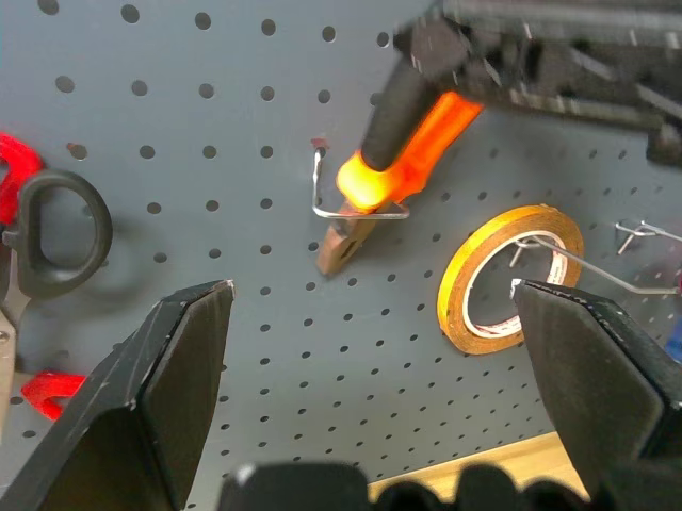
Which one is closer to the lens, the metal hook near (339, 215) or the spot at pixel (376, 405), in this image? Return JSON.
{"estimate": "metal hook near (339, 215)"}

Which one is closer to the lens, the spot at pixel (456, 130) or the spot at pixel (124, 305), in this image? Return JSON.
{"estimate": "spot at pixel (456, 130)"}

Which one is closer to the lens, the spot at pixel (152, 51) or the spot at pixel (443, 225), in this image? Return JSON.
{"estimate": "spot at pixel (152, 51)"}

Which one is closer to the lens, the spot at pixel (467, 435) or the spot at pixel (45, 16), in this image? Return JSON.
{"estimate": "spot at pixel (45, 16)"}

Between the metal hook near (339, 215) and the spot at pixel (124, 305), how far is it (centimeters)? Roughly is fine. Return JSON.
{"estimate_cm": 11}

